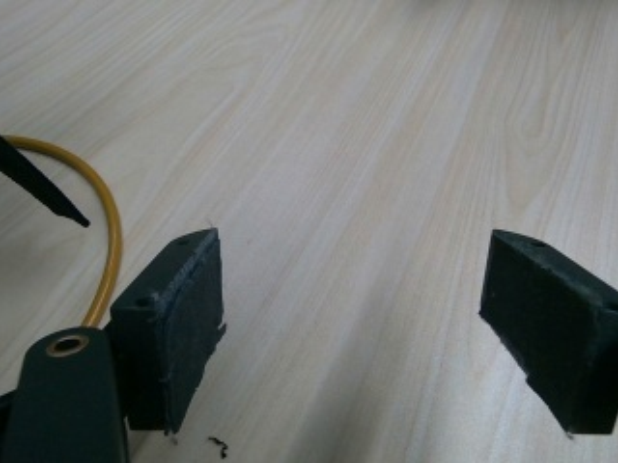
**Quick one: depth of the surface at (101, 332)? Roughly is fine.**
around 7 cm

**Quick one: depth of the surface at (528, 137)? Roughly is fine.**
around 22 cm

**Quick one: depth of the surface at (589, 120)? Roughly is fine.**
around 23 cm

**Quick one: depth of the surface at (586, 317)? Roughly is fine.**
around 7 cm

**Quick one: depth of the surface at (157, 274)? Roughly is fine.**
around 8 cm

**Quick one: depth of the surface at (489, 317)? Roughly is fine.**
around 11 cm

